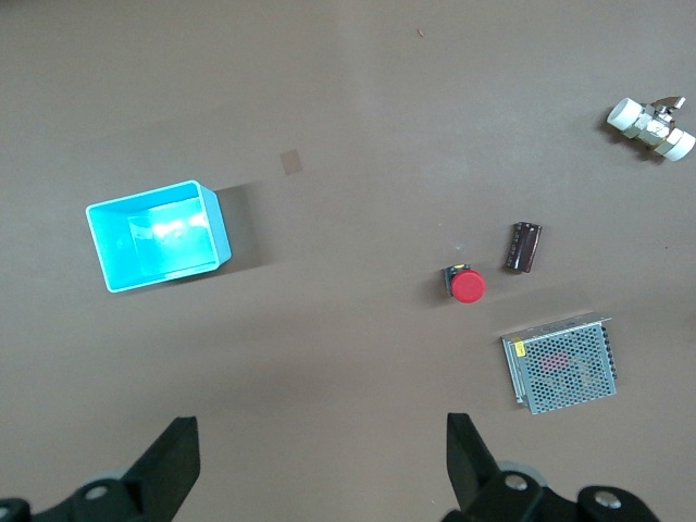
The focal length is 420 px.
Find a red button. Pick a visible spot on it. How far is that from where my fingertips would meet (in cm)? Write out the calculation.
Where the fingertips would meet: pixel (324, 425), depth ≈ 16.4 cm
Red button: pixel (468, 287), depth ≈ 48.6 cm
Forward = object depth - fingertip depth = 48.6 - 16.4 = 32.2 cm
Right of the fingertips ≈ 14.5 cm
Down from the fingertips ≈ -3.7 cm
Total distance = sqrt(forward^2 + right^2 + down^2) = sqrt(32.2^2 + 14.5^2 + (-3.7)^2) = 35.5 cm
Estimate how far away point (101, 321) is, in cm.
58.7
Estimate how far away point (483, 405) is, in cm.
57.5
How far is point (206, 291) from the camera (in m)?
0.576
